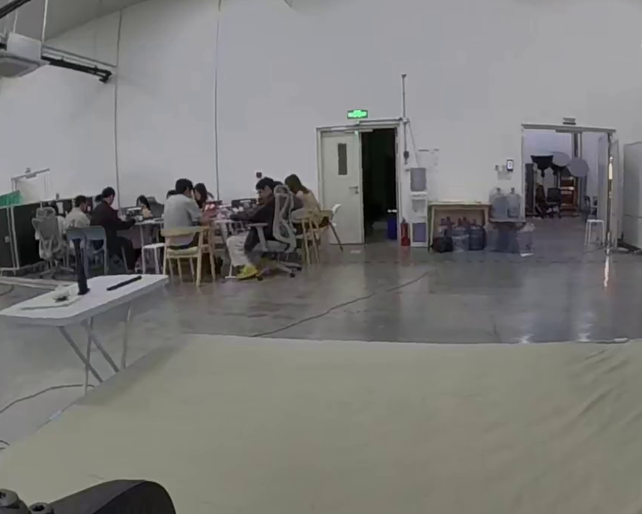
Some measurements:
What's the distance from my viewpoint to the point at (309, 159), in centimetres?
739.1 cm
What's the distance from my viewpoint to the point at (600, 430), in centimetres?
77.7 cm
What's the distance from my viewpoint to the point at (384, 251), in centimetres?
671.2 cm
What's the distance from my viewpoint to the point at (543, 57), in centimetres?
605.2 cm
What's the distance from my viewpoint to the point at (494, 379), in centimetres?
113.1 cm
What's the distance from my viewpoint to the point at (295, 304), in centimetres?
395.1 cm
